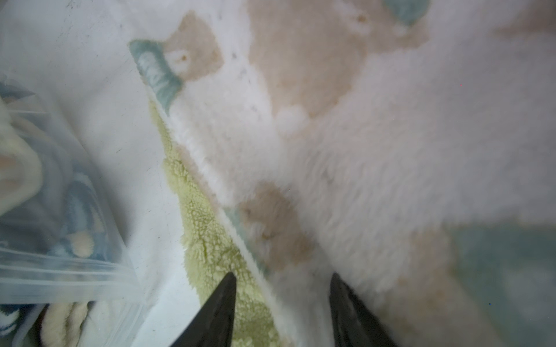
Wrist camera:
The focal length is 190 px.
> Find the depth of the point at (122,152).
20.0 centimeters.
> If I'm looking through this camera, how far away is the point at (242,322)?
12.0 centimeters.
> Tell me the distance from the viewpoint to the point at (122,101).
20.2 centimeters.
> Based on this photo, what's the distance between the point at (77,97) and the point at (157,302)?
23.1 centimeters.
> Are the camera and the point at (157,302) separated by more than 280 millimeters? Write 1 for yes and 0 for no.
0
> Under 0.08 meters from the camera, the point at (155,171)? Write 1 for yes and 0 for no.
0
